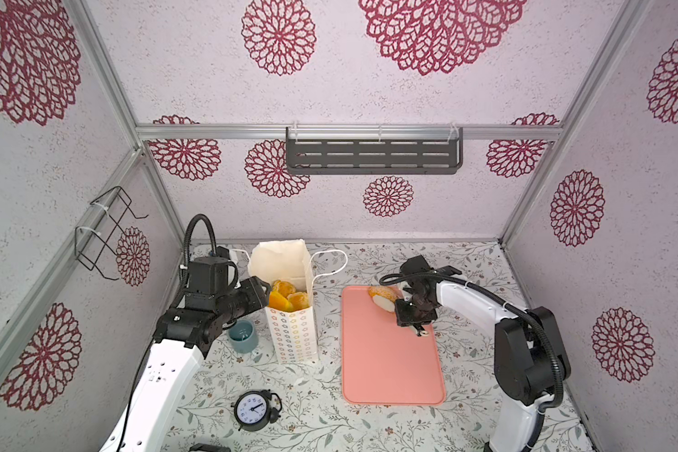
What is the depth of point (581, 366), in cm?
90.7
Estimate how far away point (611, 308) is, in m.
0.826
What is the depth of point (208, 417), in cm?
85.1
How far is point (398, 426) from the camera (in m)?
0.836
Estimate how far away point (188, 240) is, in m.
0.557
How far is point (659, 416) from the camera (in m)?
0.700
